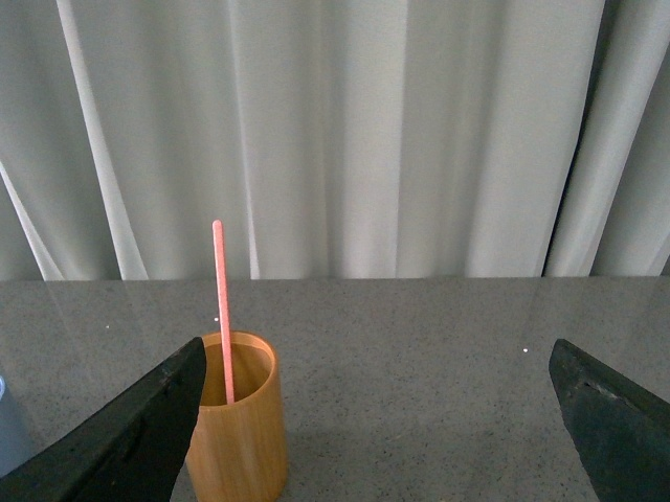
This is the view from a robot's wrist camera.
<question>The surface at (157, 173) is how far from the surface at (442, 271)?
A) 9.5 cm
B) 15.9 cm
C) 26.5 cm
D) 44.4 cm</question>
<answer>D)</answer>
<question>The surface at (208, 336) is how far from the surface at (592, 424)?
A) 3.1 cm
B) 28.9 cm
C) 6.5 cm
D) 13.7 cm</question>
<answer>B)</answer>
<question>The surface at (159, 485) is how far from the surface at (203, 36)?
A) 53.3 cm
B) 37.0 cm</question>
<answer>A)</answer>
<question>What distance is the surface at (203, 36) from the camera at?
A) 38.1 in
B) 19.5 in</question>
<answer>B)</answer>
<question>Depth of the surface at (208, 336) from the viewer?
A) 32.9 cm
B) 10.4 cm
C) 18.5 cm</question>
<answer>A)</answer>
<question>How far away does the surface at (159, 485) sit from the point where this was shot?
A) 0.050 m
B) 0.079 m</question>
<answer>B)</answer>
